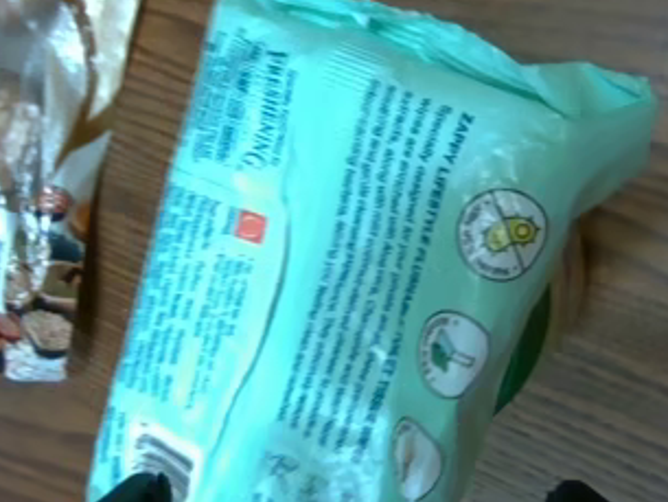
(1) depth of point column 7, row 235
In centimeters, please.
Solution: 26.7 cm
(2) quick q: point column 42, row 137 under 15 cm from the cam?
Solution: no
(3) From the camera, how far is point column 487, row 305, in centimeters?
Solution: 9.9 cm
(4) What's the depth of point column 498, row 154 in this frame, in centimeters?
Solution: 9.7 cm
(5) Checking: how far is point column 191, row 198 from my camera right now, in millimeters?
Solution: 126 mm
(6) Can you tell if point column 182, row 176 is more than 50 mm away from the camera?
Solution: yes
